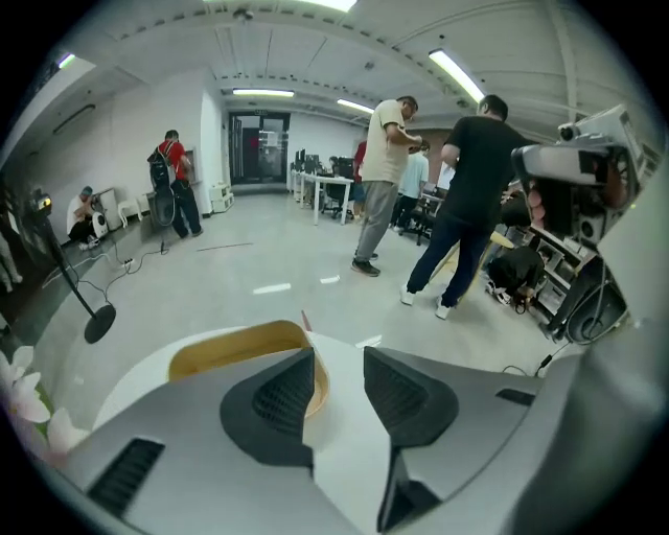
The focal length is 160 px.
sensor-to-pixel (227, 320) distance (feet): 3.1
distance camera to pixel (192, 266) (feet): 4.3
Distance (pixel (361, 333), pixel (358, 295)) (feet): 1.2
